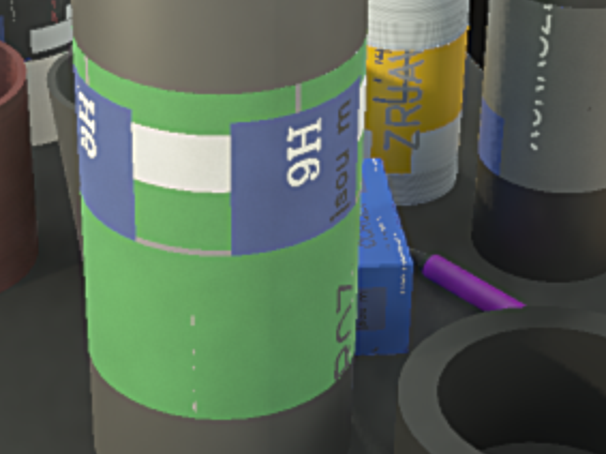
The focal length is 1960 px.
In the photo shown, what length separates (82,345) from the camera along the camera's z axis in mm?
711

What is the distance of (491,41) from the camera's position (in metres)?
0.722

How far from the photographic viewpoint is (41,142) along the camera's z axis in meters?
0.832

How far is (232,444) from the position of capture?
2.024 feet

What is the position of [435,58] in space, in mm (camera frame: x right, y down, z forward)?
(51, -65, 764)

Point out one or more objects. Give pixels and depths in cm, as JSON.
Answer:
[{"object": "bottle", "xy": [414, 48], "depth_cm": 75.8}]

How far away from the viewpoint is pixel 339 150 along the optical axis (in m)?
0.581

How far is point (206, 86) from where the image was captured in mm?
548

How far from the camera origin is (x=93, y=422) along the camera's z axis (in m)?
0.657

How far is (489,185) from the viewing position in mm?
746
